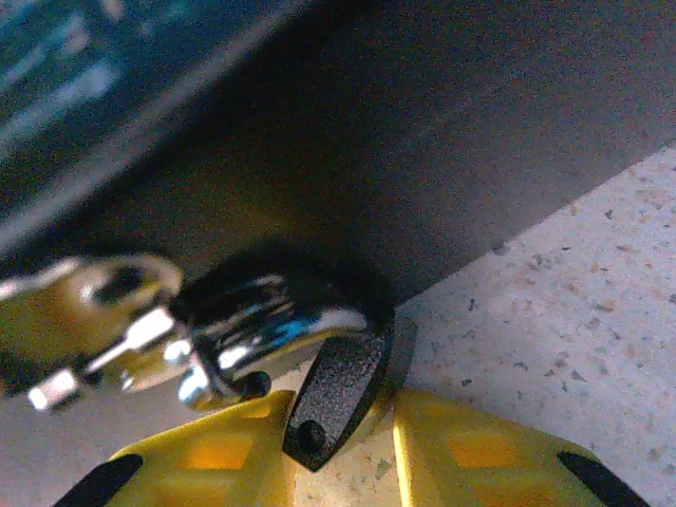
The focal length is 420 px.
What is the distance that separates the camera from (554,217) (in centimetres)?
9.5

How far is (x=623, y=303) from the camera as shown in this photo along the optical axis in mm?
87

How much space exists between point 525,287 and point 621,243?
2.2cm

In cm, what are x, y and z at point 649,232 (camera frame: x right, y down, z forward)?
(6.7, -0.5, 8.9)

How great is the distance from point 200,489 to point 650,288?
0.094m

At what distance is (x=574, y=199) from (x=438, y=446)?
0.063 metres

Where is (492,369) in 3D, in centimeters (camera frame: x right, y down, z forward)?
(3.4, 2.5, 9.2)

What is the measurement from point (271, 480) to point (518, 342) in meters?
0.059

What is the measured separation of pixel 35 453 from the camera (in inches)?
4.83

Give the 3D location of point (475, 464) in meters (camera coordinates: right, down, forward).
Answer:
(0.024, 0.037, 0.073)

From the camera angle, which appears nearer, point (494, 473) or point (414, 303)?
point (494, 473)

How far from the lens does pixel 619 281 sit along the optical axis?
0.289 ft

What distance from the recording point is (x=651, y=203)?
0.090 meters

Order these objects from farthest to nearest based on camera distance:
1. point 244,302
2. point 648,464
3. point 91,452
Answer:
point 91,452 > point 648,464 > point 244,302

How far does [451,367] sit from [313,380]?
0.034 meters

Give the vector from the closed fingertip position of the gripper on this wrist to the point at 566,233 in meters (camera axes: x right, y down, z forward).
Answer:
(0.050, -0.040, 0.001)

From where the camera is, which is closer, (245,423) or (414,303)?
(245,423)

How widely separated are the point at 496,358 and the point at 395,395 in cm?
2.4

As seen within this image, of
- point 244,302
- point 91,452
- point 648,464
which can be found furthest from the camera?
point 91,452

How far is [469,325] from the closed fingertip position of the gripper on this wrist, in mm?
34

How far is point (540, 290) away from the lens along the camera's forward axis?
0.092 m

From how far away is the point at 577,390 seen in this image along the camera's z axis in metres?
0.086

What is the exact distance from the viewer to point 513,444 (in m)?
0.066

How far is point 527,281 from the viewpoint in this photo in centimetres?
9.4

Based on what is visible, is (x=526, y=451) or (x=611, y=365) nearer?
(x=526, y=451)

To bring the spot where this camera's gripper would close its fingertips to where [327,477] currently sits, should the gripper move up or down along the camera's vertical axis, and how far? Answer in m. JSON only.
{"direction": "down", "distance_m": 0.017}

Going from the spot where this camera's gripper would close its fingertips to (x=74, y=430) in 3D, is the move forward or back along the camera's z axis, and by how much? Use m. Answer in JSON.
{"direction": "forward", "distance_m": 0.028}
